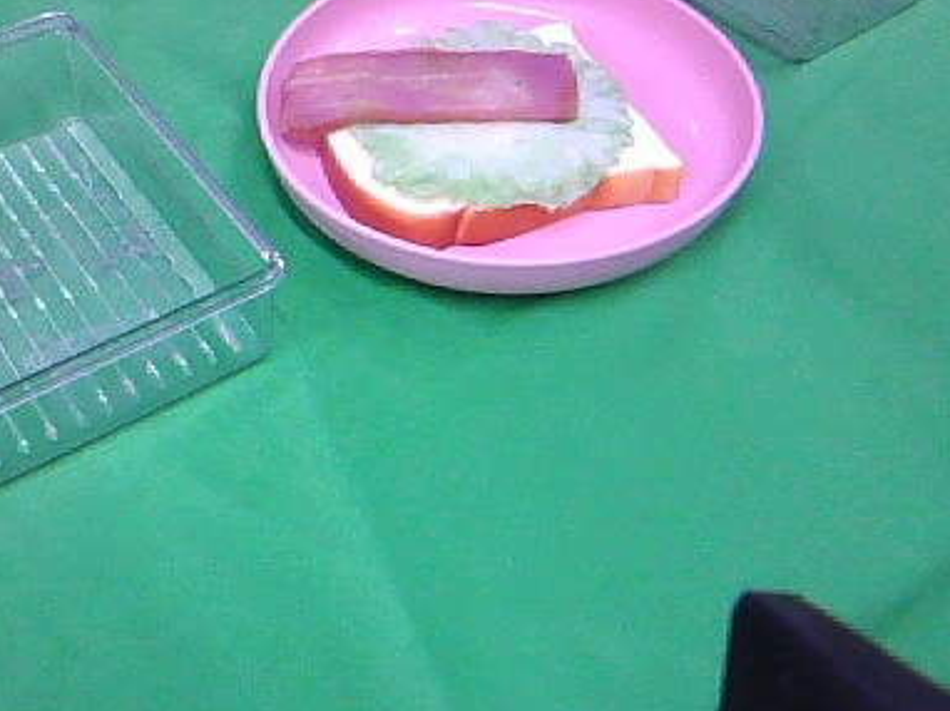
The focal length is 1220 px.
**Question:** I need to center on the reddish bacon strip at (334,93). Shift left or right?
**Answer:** Right

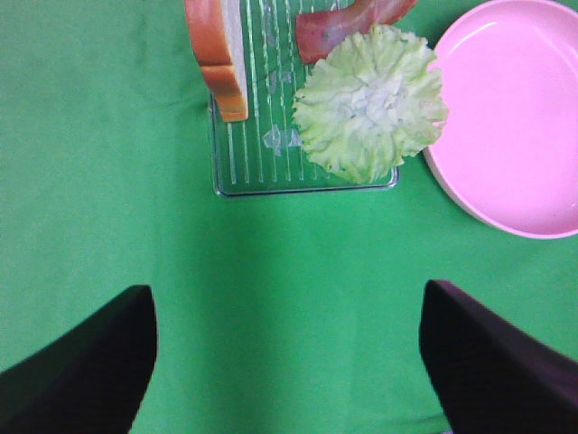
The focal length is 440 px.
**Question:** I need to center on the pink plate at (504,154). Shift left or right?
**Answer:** Right

